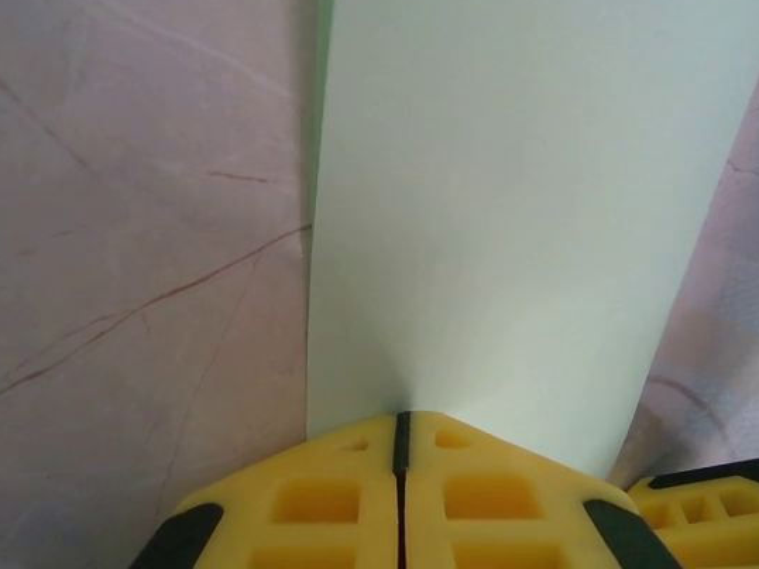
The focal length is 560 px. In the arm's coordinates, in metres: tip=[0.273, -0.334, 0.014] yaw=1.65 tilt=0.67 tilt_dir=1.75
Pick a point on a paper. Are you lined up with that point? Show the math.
Paper: at (548, 54)
Where the gripper would land if it went straight down: (395, 438)
Gap right in the picture ~ 0.027 m
Gap up in the picture ~ 0.061 m
Picture right, in the arm's axes = (cos(yaw), sin(yaw)) = (cos(1.65), sin(1.65)) = (-0.079, 0.997)
Picture up, in the arm's axes = (-sin(yaw), cos(yaw)) = (-0.997, -0.079)
Move = gap right * picture right + gap up * picture up = 0.027 * (-0.079, 0.997) + 0.061 * (-0.997, -0.079) = (-0.063, 0.022) m
New position = tip + move = (0.273, -0.334) + (-0.063, 0.022) = (0.210, -0.312) m
Length of the move = sqrt((-0.063)**2 + 0.022**2) = 0.067 m
Lined up (within 0.02 m)? 0.067 >= 0.02, so no
